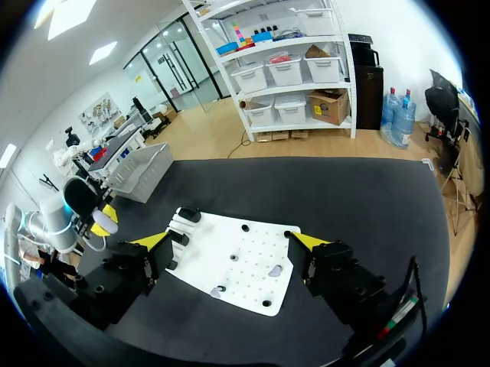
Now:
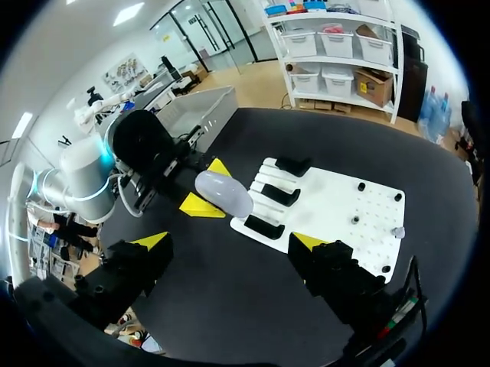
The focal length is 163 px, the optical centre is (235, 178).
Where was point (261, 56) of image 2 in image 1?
[225, 92]
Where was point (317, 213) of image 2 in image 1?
[205, 252]
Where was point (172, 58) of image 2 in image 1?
[143, 99]
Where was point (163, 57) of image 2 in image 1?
[134, 99]
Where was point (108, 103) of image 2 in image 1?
[82, 149]
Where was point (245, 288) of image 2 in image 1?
[160, 305]
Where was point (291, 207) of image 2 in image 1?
[187, 247]
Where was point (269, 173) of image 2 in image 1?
[178, 220]
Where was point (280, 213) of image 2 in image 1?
[180, 251]
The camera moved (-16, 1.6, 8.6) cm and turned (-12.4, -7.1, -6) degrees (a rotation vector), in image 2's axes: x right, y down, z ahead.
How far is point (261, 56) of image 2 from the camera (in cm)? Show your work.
Match in image 1: (225, 92)
Lens distortion: too large to triangulate
Depth ≈ 270.5 cm
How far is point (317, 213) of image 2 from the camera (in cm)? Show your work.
Match in image 1: (205, 252)
Lens distortion: too large to triangulate
Depth ≈ 22.7 cm
